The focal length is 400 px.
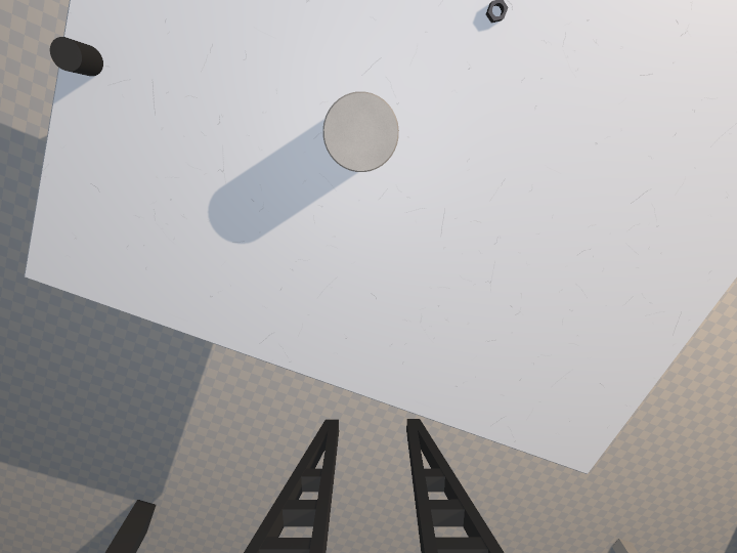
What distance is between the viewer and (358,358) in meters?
0.396

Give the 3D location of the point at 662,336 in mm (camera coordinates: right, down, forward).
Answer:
(287, 58, 395)

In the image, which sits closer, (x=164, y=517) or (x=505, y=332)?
(x=505, y=332)

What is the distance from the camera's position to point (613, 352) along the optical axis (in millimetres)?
399

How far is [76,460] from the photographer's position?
1584 millimetres

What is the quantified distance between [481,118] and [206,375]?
141.9 centimetres

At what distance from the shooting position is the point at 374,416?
154.5 centimetres

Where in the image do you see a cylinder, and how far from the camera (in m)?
(360,131), 0.260 m

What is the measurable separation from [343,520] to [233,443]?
585 millimetres

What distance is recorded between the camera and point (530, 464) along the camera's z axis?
163.7 centimetres

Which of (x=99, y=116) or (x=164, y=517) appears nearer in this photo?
(x=99, y=116)

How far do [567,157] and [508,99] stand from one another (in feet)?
0.230

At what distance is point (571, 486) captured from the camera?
1681 millimetres

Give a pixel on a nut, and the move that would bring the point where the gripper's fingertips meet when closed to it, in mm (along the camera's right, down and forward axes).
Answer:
(501, 6), offset (96, -247, 167)

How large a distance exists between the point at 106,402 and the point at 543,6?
5.776 ft

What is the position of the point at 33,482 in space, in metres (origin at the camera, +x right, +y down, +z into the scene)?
(-1.339, 0.824, 1.616)

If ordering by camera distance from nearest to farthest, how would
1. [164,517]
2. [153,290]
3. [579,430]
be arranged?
[153,290], [579,430], [164,517]

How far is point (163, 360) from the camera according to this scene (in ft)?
4.753

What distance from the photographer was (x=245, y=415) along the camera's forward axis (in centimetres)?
153.2
